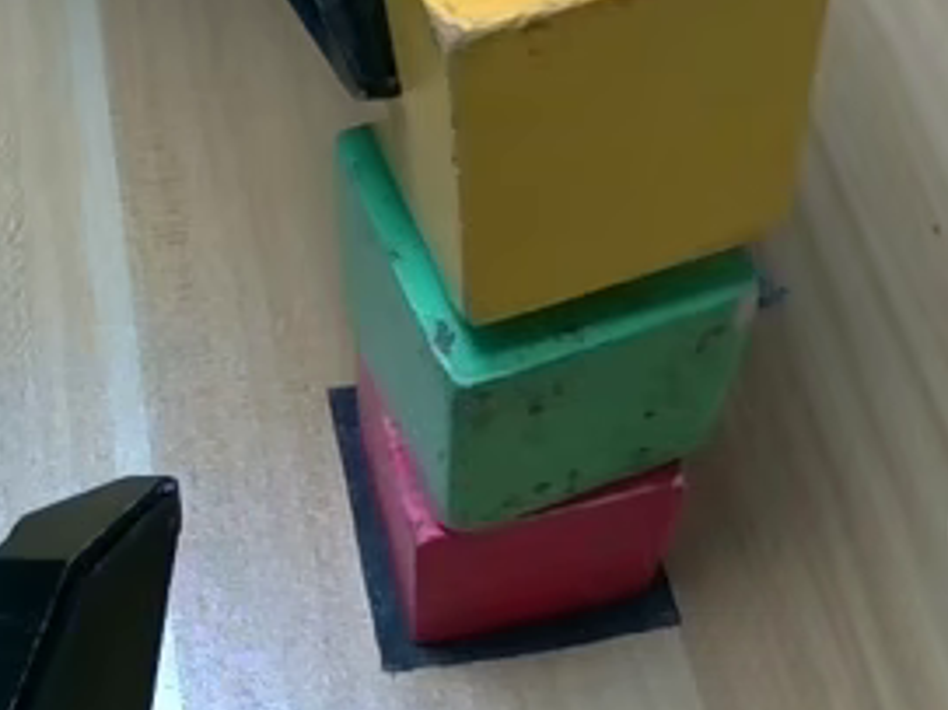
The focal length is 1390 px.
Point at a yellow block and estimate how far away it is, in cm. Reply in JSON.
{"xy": [592, 8], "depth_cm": 12.8}
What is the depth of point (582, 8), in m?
0.13
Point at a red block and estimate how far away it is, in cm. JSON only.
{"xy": [536, 557], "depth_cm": 20.8}
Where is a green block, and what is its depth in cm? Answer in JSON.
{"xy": [543, 379], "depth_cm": 16.6}
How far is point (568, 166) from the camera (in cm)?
14.2
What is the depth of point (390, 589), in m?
0.23
